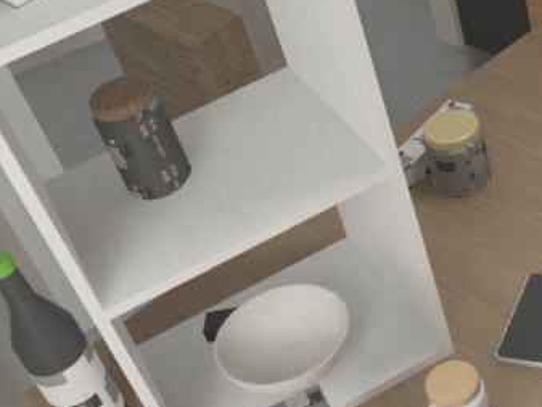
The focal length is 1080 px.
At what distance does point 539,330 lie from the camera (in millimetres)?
1276

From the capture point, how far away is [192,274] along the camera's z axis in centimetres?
110.6

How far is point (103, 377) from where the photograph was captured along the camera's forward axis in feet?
4.324

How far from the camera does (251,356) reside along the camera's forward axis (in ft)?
4.507

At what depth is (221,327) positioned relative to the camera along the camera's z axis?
53.75 inches

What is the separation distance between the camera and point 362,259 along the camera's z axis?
4.838 feet

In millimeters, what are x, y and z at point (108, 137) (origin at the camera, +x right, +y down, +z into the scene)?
(-169, -68, 1168)

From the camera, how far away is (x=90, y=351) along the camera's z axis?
129.9 cm

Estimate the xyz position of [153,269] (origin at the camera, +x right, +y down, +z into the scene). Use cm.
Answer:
(-11.8, 6.8, 111.7)

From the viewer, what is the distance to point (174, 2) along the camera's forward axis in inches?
107.67

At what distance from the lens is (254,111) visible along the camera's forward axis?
129.9 centimetres

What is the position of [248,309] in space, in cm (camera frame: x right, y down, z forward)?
(-2.9, 13.6, 139.0)

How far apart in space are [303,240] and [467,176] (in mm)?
256
